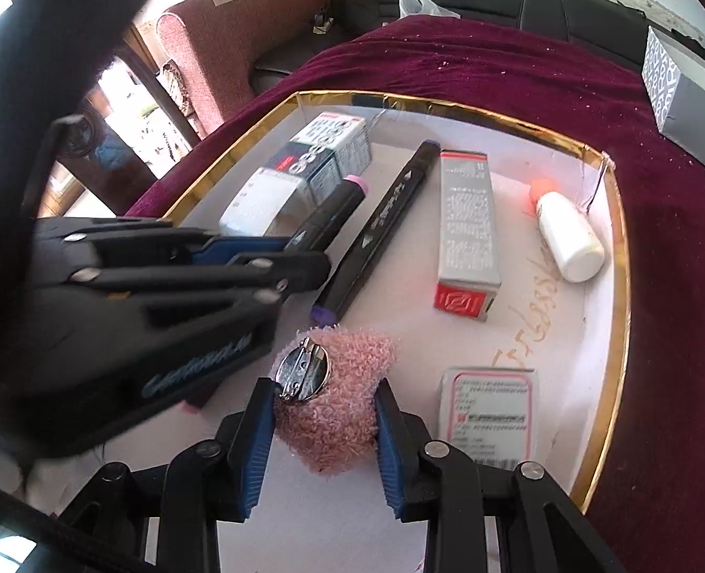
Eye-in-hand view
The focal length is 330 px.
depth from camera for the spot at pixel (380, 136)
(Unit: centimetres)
roughly 22.2 cm
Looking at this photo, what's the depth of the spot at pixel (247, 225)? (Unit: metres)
roughly 0.159 m
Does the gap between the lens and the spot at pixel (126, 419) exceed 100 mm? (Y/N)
N
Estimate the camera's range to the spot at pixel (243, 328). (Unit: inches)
roughly 3.1 in
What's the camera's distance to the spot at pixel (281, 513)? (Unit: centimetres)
roughly 11.1 cm
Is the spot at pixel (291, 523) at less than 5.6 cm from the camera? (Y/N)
N
